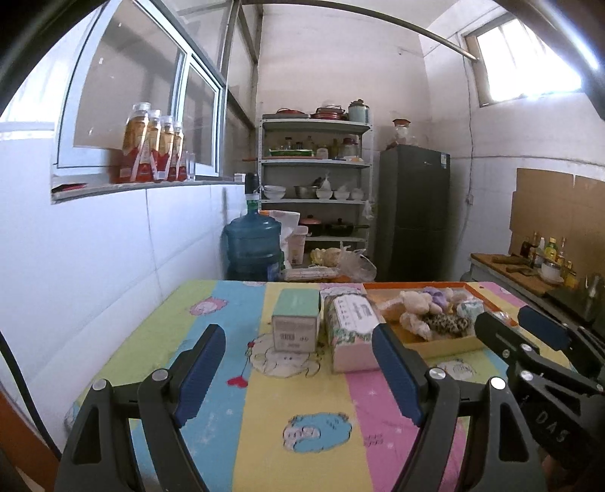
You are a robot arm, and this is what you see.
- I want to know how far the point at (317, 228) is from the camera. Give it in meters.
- About 2.129 m.
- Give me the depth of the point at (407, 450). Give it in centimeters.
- About 16.4 cm.
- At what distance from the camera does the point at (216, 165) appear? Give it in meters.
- About 1.130 m.
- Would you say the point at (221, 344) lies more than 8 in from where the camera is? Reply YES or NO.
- NO.
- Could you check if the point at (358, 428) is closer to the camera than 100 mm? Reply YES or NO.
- NO.
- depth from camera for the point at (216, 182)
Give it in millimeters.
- About 899 mm.
